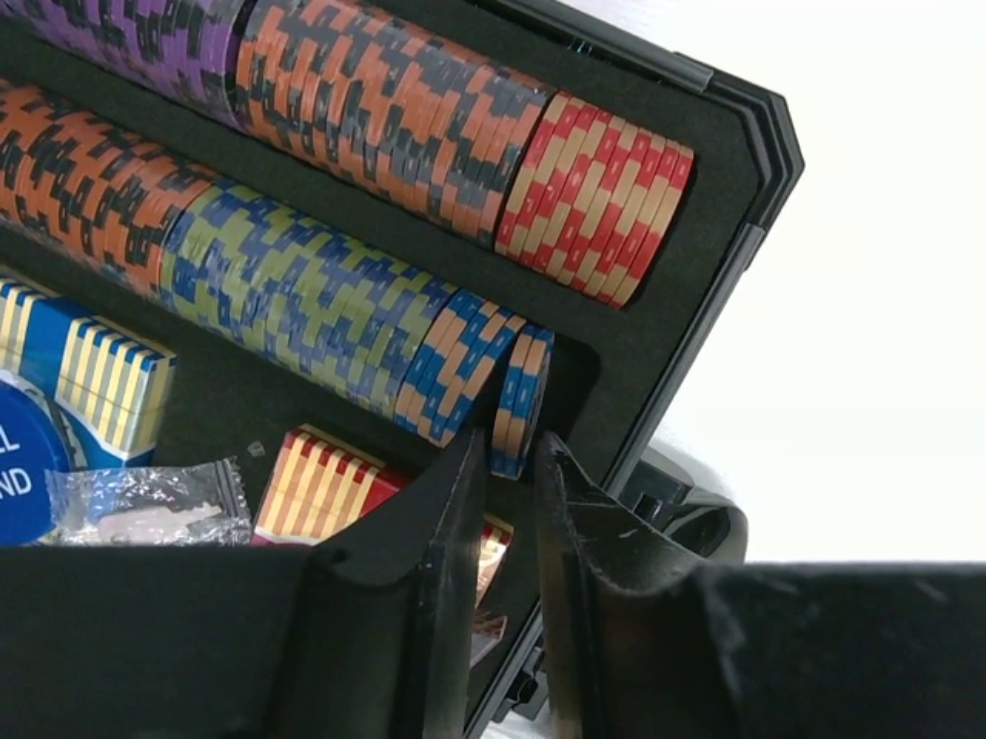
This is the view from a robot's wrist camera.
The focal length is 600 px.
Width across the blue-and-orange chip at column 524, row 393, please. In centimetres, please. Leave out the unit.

1.0

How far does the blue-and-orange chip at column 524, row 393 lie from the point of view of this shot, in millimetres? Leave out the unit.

138

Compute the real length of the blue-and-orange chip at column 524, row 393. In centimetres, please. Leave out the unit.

3.7

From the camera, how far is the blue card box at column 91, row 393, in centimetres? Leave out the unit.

16.5

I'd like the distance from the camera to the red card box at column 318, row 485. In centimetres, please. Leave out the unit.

15.9

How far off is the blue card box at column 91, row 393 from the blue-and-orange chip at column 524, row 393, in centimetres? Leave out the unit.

12.2

